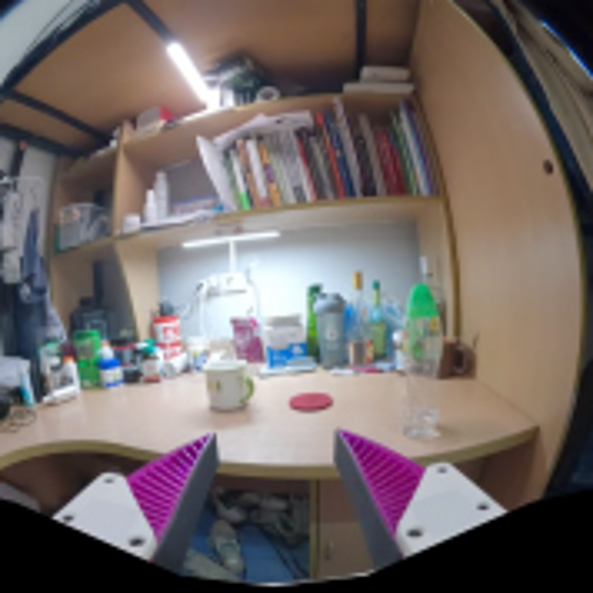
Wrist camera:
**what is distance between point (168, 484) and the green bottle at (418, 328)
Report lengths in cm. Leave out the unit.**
36.9

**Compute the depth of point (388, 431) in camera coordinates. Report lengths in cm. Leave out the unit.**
41.9

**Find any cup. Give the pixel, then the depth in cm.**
(234, 384), 55.6 centimeters

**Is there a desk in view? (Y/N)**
Y

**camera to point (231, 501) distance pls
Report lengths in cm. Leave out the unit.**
109.3

